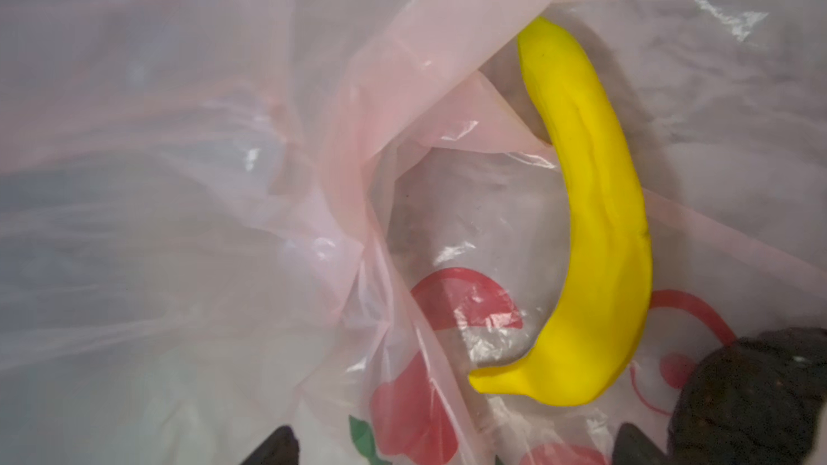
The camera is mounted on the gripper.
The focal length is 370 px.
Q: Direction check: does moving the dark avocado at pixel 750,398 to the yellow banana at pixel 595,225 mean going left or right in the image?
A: left
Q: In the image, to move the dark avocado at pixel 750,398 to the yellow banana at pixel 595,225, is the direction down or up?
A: up
